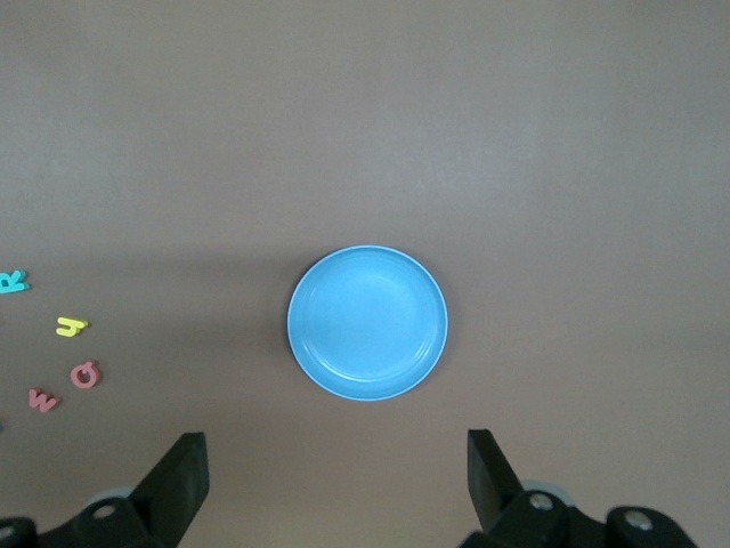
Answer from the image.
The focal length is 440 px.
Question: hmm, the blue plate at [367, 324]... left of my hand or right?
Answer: right

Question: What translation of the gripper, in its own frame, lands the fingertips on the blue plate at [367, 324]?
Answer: right 15 millimetres; down 49 millimetres; forward 396 millimetres

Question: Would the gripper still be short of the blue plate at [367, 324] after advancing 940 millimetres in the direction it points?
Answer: no

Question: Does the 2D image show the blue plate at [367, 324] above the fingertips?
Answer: yes

